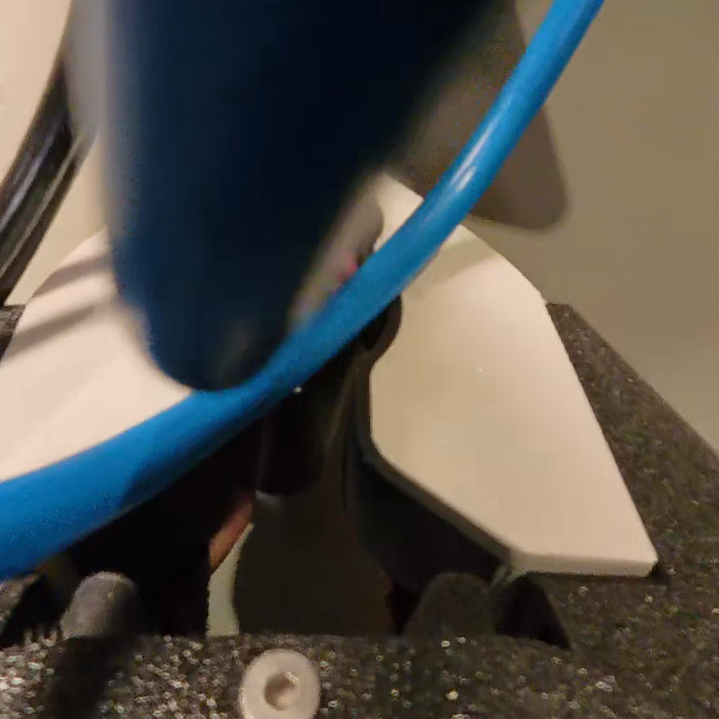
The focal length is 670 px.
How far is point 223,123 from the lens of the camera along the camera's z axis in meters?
0.045

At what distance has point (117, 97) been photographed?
4.5 cm

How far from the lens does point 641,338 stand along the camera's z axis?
0.701 ft

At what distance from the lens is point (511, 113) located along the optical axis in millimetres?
93

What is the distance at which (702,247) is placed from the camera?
0.762 feet

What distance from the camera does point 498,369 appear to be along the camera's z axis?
3.42 inches

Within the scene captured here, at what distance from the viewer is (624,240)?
22.1cm

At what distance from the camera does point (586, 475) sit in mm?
77

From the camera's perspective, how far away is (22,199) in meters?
0.088
